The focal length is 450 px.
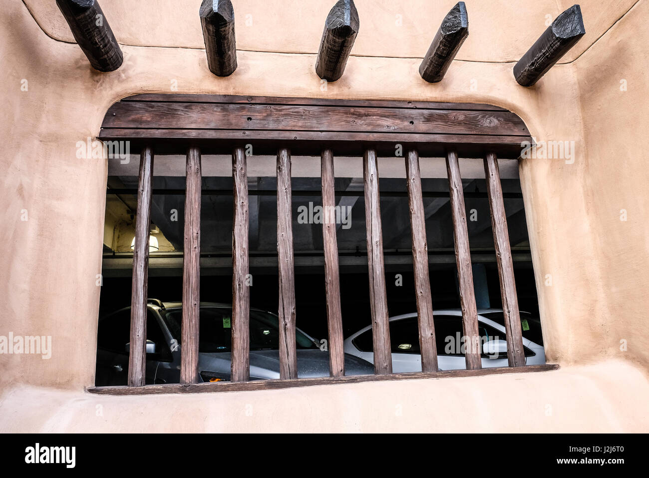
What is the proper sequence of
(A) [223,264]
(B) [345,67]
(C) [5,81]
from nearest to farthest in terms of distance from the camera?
1. (C) [5,81]
2. (B) [345,67]
3. (A) [223,264]

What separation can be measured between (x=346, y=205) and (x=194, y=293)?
14.6 ft

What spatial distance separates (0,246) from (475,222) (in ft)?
22.6

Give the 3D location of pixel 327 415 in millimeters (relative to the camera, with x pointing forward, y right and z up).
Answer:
(2242, 16, -888)

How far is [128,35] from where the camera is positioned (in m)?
2.80

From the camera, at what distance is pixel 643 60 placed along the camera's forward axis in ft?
8.50

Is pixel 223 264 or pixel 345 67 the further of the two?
pixel 223 264

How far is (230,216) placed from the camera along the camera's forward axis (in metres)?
8.14

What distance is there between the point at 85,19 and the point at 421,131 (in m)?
1.96

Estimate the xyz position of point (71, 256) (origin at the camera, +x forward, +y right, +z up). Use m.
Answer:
(2.43, -1.38, -0.10)

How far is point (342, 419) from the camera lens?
2.23 metres

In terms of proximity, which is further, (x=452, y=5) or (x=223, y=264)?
(x=223, y=264)

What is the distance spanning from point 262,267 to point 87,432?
22.0 feet

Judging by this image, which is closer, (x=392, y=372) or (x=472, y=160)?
(x=392, y=372)

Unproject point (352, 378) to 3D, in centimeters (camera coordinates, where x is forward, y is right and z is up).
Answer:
(247, 15, -77)

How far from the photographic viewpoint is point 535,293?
11297 millimetres

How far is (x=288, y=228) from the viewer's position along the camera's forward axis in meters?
2.64

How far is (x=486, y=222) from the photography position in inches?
294

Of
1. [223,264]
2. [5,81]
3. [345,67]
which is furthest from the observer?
[223,264]

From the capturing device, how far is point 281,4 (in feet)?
9.84

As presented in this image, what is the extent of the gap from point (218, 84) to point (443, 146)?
1473mm

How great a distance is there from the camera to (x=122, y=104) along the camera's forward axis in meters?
2.67

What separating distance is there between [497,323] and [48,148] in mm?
4546
